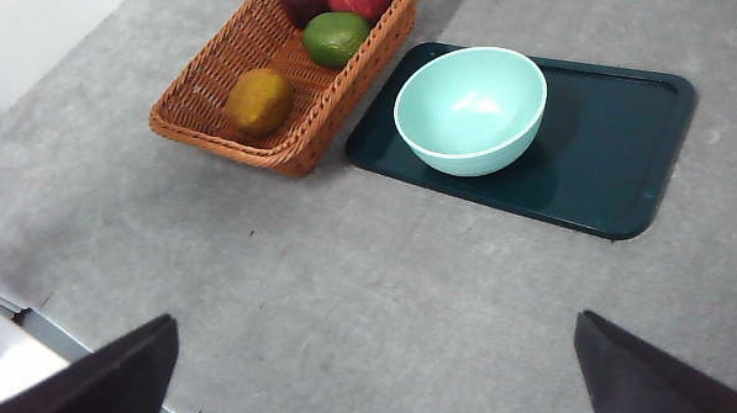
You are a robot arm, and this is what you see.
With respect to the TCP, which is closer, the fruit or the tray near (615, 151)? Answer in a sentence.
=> The fingertips lie closer to one of the fruit and the tray: the tray.
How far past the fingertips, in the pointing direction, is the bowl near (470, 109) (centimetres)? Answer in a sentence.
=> Projected onto the approach axis, the distance from the fingertips to the bowl comes to 38.3 cm.
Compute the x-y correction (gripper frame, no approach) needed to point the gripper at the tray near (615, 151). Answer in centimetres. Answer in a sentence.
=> The sideways and vertical offset from the gripper's axis to the tray near (615, 151) is 18.6 cm to the right and 5.2 cm down.
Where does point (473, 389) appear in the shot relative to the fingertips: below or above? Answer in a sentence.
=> Point (473, 389) appears below the fingertips in the shot.
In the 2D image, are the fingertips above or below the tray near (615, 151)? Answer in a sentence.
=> In the 2D image, the fingertips are below the tray near (615, 151).
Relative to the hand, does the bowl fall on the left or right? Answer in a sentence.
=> The lateral correction needed for the bowl is to the right.
